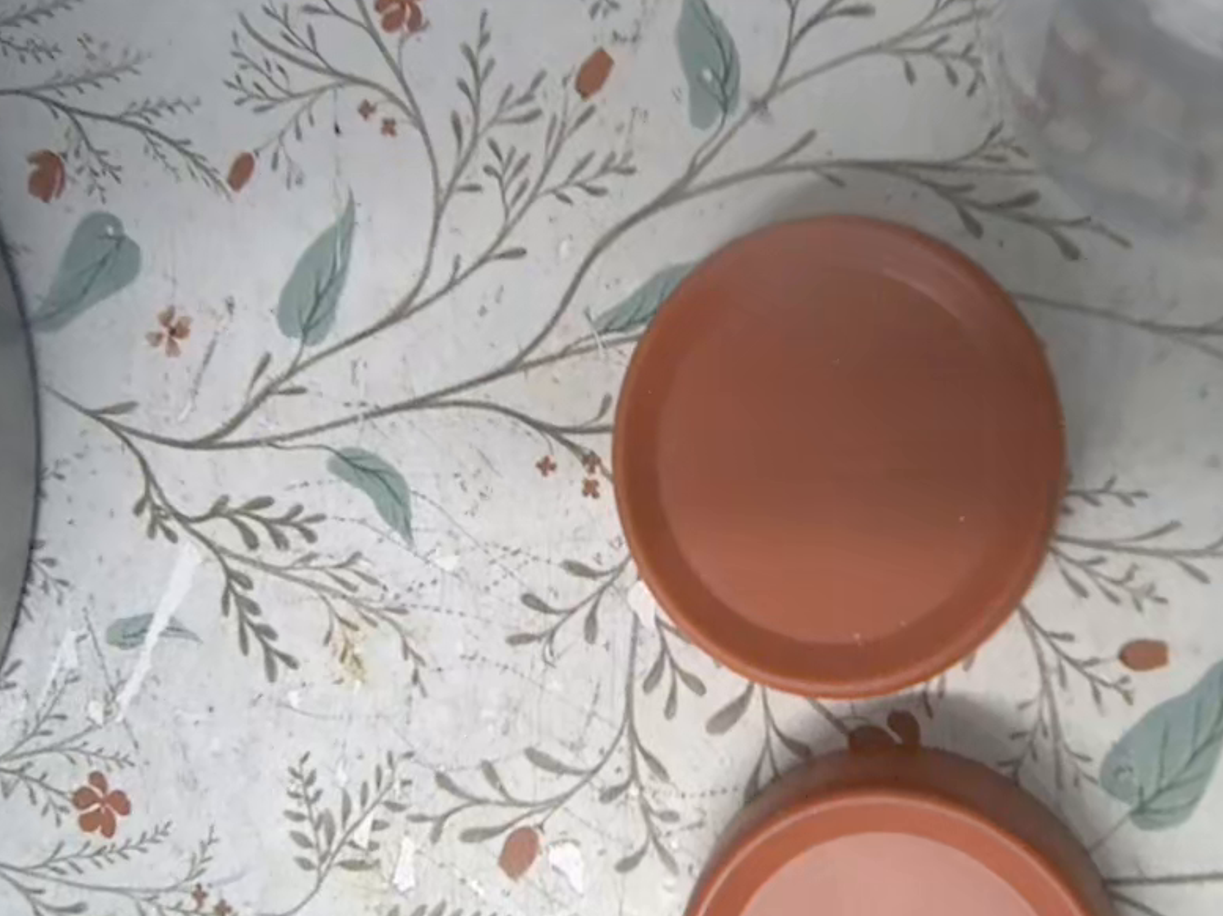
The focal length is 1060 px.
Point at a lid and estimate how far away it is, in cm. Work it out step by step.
Pixel: (839, 424)
Opposite edges: (620, 402), (1054, 511)
Apparent size = √((1054 − 620)² + (511 − 402)²) = 447 px
True size ≈ 8.0 cm
Distance from the camera = focal length × true size ÷ apparent size = 1060 × 8.0 ÷ 447 = 19.0 cm
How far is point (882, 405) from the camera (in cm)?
19.1
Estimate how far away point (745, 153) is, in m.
0.215
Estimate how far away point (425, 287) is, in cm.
22.9
